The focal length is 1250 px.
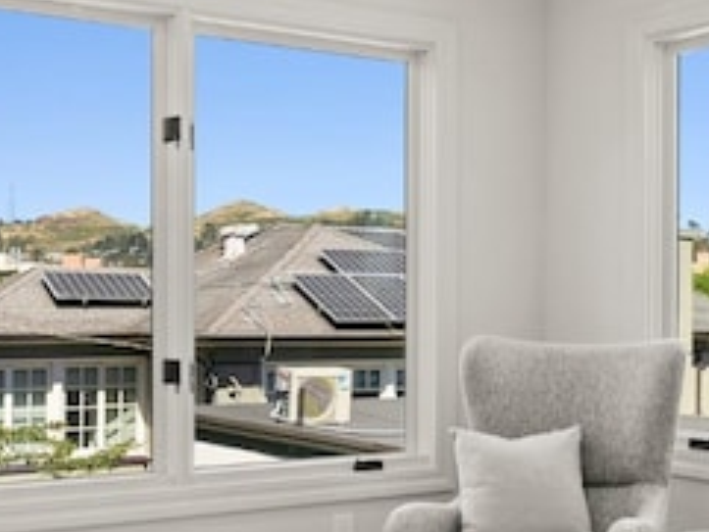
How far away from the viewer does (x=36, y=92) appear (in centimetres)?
375

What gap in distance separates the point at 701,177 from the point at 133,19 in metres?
1.89

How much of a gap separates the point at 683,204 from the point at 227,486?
176 centimetres

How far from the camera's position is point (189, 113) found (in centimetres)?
388

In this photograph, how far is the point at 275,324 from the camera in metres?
4.12

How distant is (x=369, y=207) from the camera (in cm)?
431

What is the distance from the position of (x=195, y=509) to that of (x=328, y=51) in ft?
5.17

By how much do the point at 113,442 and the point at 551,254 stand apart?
1691 millimetres

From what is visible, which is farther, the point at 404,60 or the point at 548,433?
the point at 404,60

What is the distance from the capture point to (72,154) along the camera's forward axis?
3798 mm

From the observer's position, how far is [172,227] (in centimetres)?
386

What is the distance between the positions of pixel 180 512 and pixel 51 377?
1.83 ft

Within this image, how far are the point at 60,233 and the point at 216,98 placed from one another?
0.66 m

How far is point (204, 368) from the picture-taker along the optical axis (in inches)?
156

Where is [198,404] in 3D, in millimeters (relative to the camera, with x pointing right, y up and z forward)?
(-484, -433, 3925)

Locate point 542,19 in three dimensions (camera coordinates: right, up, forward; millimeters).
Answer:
(691, 904, 4548)

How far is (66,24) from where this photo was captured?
379cm

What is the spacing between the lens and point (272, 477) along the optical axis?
3.96 m

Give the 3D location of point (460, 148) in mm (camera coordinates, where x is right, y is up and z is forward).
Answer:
(370, 408, 4327)
